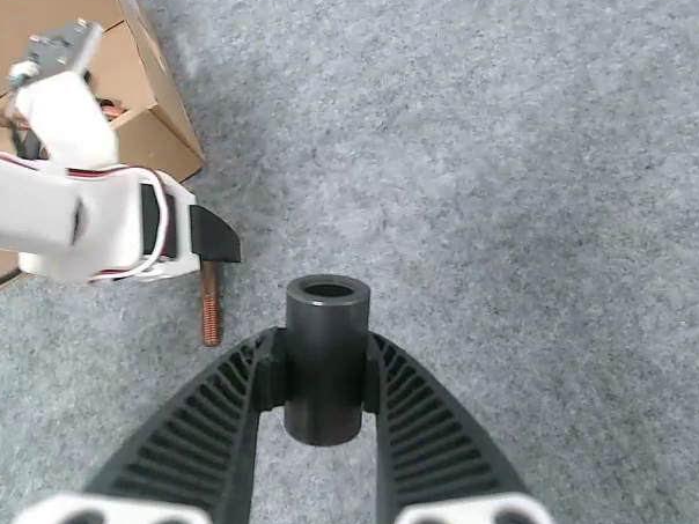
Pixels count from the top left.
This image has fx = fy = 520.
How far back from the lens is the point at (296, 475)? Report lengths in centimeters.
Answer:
27.1 centimeters.
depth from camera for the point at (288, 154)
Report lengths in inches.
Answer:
13.5 inches.
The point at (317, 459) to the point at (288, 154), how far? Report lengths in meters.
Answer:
0.190 meters.
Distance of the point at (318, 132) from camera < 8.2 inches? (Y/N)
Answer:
N.
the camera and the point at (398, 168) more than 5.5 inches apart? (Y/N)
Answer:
Y.
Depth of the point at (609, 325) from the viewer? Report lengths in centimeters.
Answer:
25.6 centimeters.
